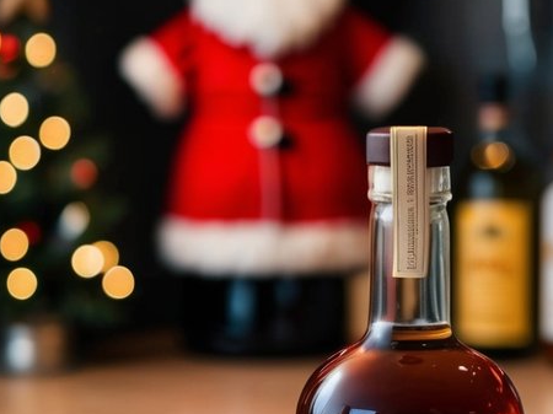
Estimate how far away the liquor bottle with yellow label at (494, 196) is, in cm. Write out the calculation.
Endpoints: (496, 74), (496, 354)
Physical size: about 32.4 cm
Size in pixels = 354 - 74 = 280 px
Focal length: about 2110 px
Depth = focal length * physical size / size in pixels = 2110 * 32.4 / 280 = 244.2 cm
